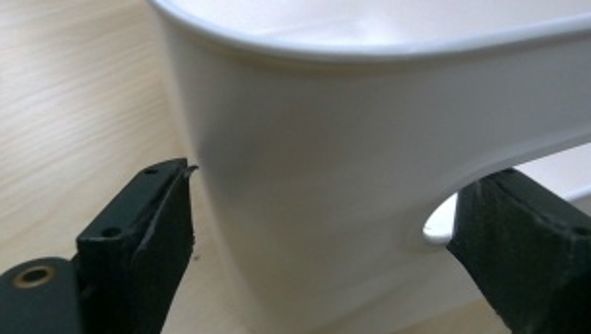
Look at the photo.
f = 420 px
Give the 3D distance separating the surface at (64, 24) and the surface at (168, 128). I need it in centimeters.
Roughly 17.6 cm.
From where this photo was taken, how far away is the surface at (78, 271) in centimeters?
Roughly 6.8 cm.
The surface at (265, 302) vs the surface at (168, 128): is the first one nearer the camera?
Yes.
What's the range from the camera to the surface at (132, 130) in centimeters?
Roughly 26.2 cm.
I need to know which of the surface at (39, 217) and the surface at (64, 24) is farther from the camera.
The surface at (64, 24).
